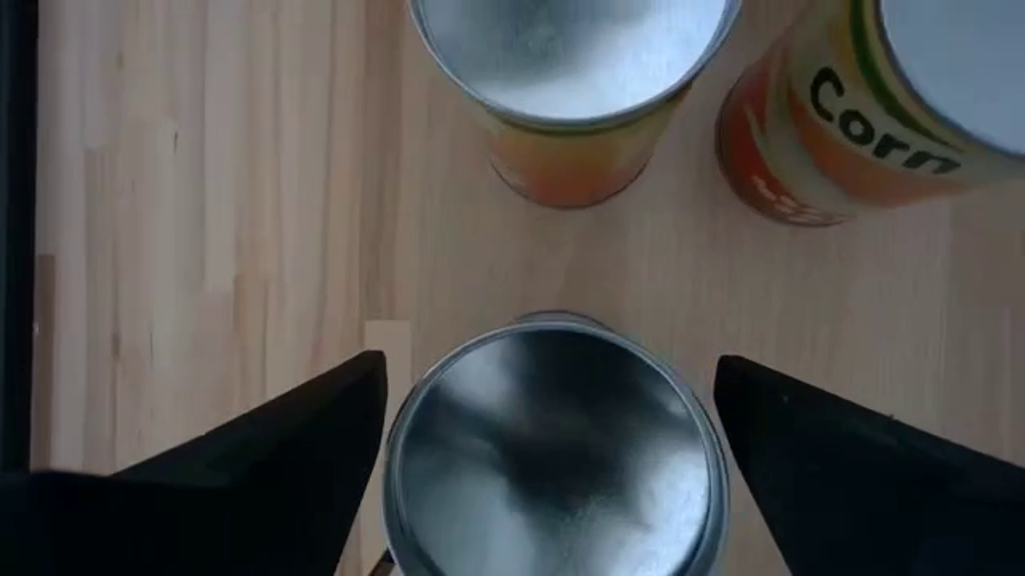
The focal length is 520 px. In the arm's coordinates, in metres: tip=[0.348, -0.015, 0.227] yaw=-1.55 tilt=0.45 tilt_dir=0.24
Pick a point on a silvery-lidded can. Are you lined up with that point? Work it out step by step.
Silvery-lidded can: pixel (551, 464)
Spot straight below the gripper: (564, 383)
Error right in the image ~ -0.002 m
Error up in the image ~ -0.016 m
Image right, in the arm's axes = (cos(yaw), sin(yaw)) = (cos(-1.55), sin(-1.55)) = (0.021, -1.000)
Image up, in the arm's axes = (-sin(yaw), cos(yaw)) = (1.000, 0.021)
Move = error right * image right + error up * image up = -0.002 * (0.021, -1.000) + (-0.016) * (1.000, 0.021) = (-0.016, 0.002) m
Target = tip + move = (0.348, -0.015) + (-0.016, 0.002) = (0.332, -0.013) m
Length of the move = sqrt((-0.016)**2 + 0.002**2) = 0.016 m
Lined up (within 0.02 m)? 0.016 < 0.02, so yes
